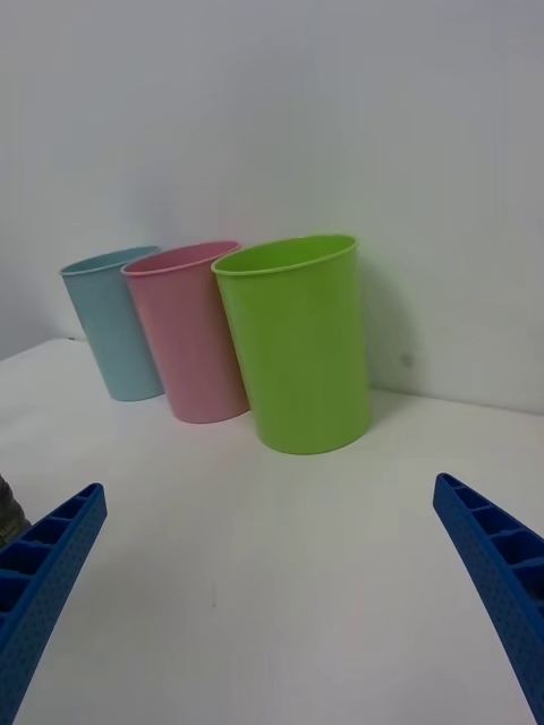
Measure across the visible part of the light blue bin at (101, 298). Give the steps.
True span ≈ 25.1 cm
Edges: (109, 253), (113, 396)
Span in the image = √((113 − 109)² + (396 − 253)²) = 143 px
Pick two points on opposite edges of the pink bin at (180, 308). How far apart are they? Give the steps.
True span ≈ 26.4 cm
Edges: (179, 248), (211, 421)
Span in the image = √((211 − 179)² + (421 − 248)²) = 176 px
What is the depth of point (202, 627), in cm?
34.2
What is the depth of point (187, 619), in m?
0.35
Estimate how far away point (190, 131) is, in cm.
60.8
